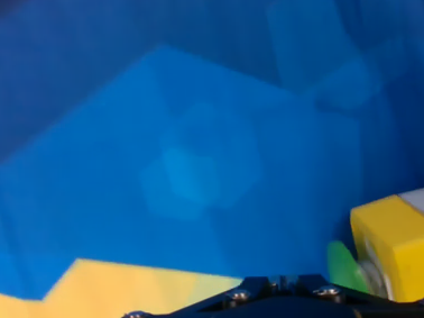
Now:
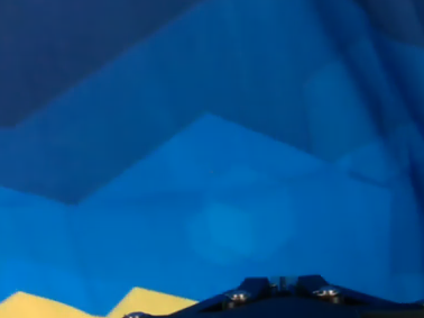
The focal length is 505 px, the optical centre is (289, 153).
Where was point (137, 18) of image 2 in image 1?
out of view
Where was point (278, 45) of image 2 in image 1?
[271, 3]
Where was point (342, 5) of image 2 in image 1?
out of view
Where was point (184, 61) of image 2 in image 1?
[168, 20]
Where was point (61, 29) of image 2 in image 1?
out of view
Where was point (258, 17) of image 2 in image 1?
out of view
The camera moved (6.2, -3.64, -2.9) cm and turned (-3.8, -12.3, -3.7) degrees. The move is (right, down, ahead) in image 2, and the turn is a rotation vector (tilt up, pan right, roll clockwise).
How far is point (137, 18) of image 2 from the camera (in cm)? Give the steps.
In image 1: out of view, so can't triangulate
Estimated depth ≈ 29.5 cm
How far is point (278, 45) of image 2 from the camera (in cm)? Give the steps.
In image 1: (271, 3)
Lens distortion: small
Without the rotation = (271, 3) rotated by (3.8, 12.3, 3.7) degrees = (393, -35)
Parallax in x = 393 - 278 = 115 px
Pixels from centre = 393 - 289 = 104 px
Depth = (focal length × move right - pixels from centre × move ahead) / parallax = (505 × 6.2 - 104 × (-2.9)) / 115 = (3131 - (-301.6)) / 115 = 3432.6 / 115 = 29.8 cm
